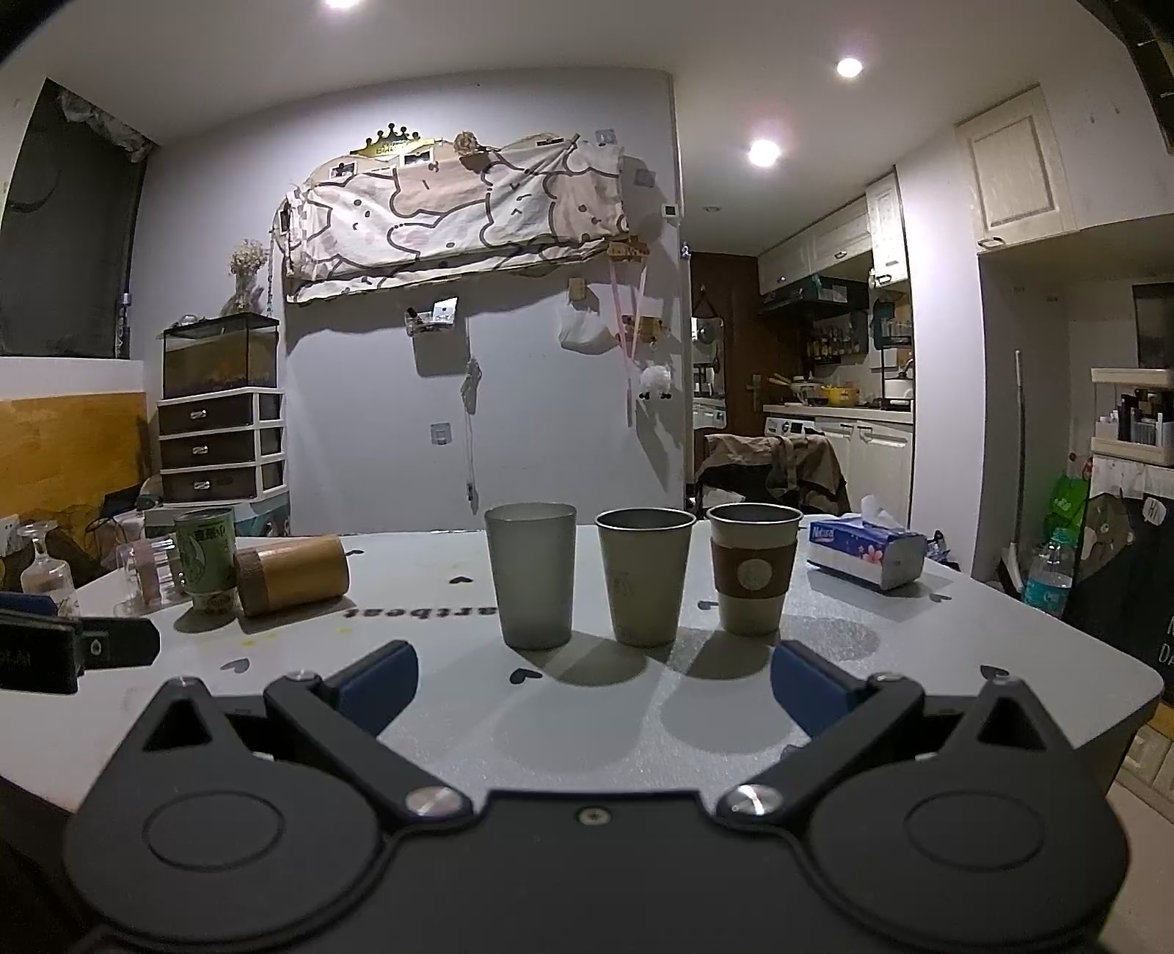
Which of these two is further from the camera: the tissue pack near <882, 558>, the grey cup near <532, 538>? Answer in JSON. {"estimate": "tissue pack"}
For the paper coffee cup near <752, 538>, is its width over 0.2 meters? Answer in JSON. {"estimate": false}
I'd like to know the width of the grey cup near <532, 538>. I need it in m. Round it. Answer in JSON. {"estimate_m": 0.06}
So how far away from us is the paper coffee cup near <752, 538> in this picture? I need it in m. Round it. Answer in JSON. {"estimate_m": 0.42}
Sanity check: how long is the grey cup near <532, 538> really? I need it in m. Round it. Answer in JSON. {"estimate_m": 0.12}
